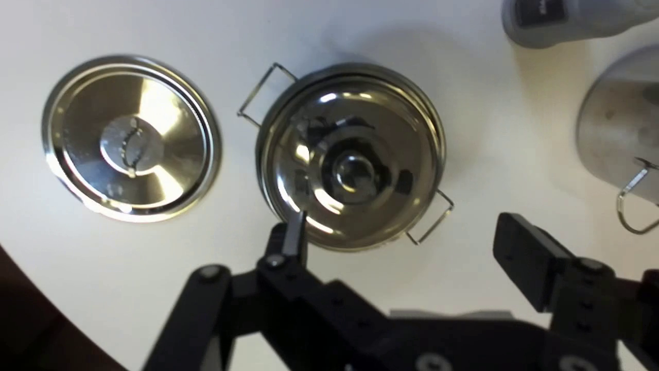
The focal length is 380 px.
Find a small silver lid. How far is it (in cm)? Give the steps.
Location: (131, 135)
Edges: (74, 194), (187, 81)
Apparent size = sqrt((187 - 74)**2 + (194 - 81)**2) = 160 px
Real size ~ 10.2 cm
Depth = focal length * real size / apparent size = 380 * 10.2 / 160 = 24.2 cm
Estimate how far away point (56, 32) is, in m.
0.206
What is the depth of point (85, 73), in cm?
21.2
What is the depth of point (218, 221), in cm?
25.3
